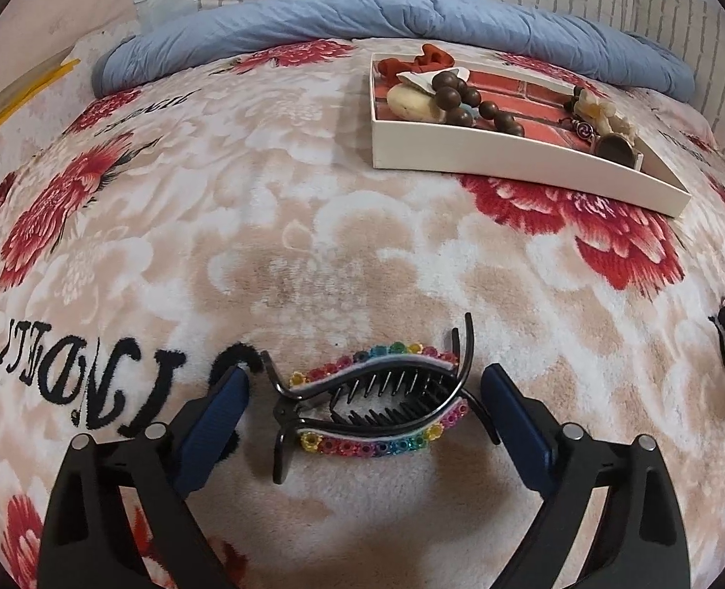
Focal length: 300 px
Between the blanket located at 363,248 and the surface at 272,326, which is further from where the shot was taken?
Of the surface at 272,326 and the blanket located at 363,248, the one farther from the camera is the blanket located at 363,248.

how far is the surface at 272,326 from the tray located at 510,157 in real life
Measured point to point, the tray located at 510,157 and the surface at 272,326 are 17.6 cm apart.

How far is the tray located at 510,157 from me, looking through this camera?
The tray located at 510,157 has a depth from the camera of 16.8 cm.

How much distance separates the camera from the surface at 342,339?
The distance between the lens and the surface at 342,339 is 12.4 cm.

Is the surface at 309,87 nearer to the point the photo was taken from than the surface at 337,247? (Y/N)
N.

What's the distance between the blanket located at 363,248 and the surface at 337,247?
From the blanket located at 363,248 to the surface at 337,247 it is 1.3 cm.

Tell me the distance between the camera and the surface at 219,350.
The surface at 219,350 appears at a camera distance of 11.9 cm.

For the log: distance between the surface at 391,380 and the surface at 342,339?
Taking depth into account, the surface at 391,380 and the surface at 342,339 are 3.0 cm apart.

